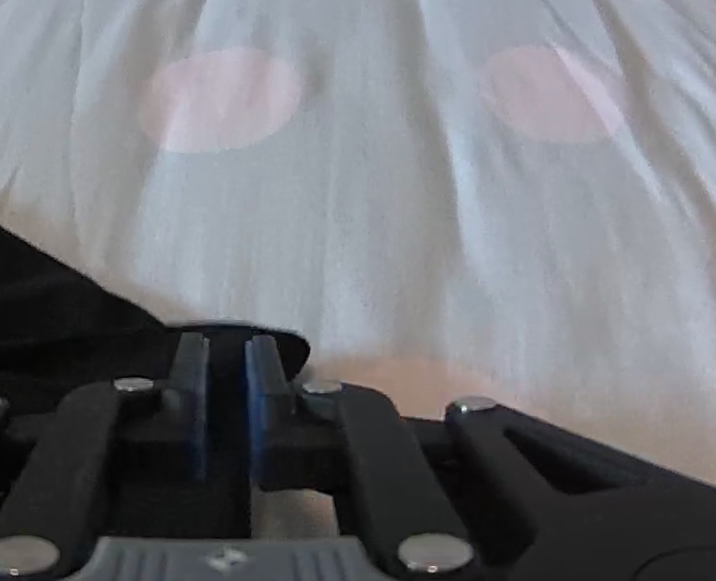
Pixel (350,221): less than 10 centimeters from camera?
no

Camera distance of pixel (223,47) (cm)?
31.2 centimeters or so.

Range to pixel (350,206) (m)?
Estimated at 0.256 meters.

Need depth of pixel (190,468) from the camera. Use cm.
About 9.4 centimeters from the camera.

